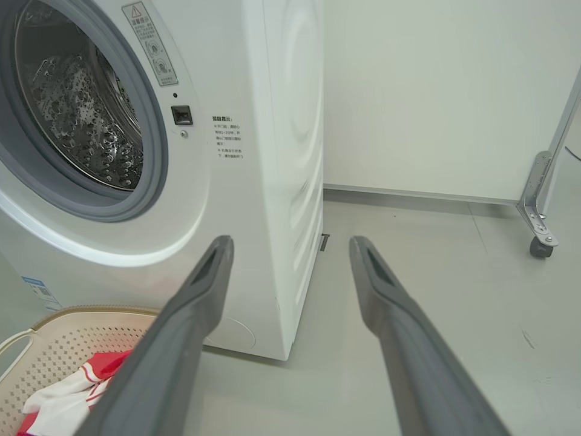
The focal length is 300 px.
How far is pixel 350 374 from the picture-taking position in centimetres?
53.8

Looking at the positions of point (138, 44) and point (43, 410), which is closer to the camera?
point (138, 44)

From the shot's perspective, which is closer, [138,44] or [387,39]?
[138,44]

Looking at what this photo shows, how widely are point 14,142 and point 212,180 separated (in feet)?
1.18

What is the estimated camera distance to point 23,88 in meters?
0.45

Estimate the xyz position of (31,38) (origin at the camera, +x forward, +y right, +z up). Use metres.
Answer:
(0.460, -0.412, 0.287)

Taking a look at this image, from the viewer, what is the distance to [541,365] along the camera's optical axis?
529mm

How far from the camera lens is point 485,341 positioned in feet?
1.90

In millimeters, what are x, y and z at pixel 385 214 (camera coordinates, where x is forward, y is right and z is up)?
(995, 308, 10)

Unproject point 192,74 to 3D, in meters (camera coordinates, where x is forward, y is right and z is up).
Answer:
(0.299, -0.097, 0.141)

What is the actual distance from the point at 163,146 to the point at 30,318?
2.132ft

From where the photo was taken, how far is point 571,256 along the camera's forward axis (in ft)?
2.54

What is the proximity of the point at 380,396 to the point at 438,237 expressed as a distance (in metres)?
0.53

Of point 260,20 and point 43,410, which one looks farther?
point 43,410

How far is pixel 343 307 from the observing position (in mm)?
676

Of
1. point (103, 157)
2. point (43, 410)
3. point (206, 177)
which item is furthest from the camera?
point (103, 157)

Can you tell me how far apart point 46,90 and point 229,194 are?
0.52 metres

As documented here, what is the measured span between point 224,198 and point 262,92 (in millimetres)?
127

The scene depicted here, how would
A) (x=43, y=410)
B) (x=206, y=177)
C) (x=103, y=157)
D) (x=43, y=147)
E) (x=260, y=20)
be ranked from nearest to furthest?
(x=260, y=20), (x=206, y=177), (x=43, y=410), (x=43, y=147), (x=103, y=157)

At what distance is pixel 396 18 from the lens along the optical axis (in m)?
0.74

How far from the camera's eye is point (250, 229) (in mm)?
381

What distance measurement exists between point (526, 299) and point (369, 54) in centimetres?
69.5

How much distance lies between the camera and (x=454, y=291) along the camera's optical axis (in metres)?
0.70
